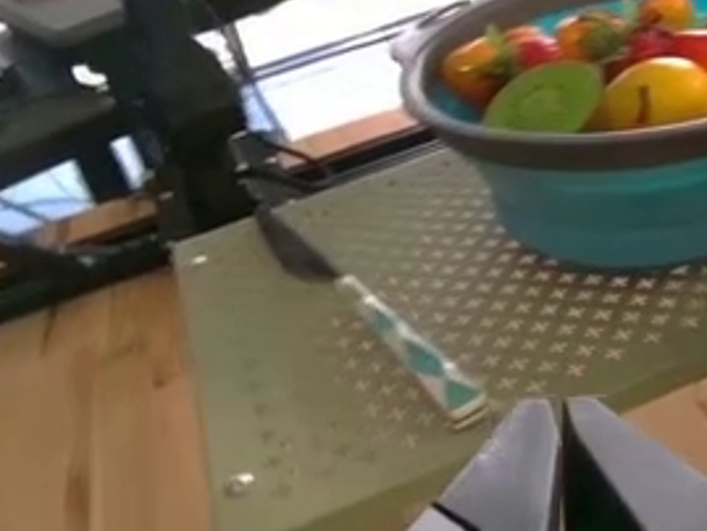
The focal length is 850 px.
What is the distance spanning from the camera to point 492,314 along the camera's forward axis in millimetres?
343

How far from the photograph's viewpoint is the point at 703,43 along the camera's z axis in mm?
336

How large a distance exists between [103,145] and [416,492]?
867 millimetres

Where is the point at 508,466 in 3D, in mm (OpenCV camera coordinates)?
(15, 20, 81)

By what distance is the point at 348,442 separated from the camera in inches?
11.88

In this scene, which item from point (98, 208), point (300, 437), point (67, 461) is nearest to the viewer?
point (300, 437)

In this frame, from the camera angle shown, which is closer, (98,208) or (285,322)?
(285,322)

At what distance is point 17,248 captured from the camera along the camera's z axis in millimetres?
759

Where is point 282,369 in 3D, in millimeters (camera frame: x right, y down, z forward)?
(-27, 42, 352)

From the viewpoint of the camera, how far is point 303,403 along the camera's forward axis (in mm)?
328

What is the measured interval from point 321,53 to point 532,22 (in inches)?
130.34

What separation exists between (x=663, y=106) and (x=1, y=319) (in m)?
0.643

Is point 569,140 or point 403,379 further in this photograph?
point 403,379

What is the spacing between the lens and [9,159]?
3.341 ft

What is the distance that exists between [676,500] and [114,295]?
74.1 cm

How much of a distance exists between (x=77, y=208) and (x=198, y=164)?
25.9 cm

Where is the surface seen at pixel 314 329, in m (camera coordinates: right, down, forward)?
(-0.015, 0.027, 0.369)

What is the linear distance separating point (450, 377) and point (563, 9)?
219 millimetres

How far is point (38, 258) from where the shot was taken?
2.526 ft

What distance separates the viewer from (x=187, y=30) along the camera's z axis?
70.1cm

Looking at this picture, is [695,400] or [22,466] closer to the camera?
[695,400]

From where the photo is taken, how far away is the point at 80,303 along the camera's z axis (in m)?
0.778

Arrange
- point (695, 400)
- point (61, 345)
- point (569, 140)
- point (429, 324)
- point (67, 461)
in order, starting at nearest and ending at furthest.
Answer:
1. point (569, 140)
2. point (429, 324)
3. point (695, 400)
4. point (67, 461)
5. point (61, 345)
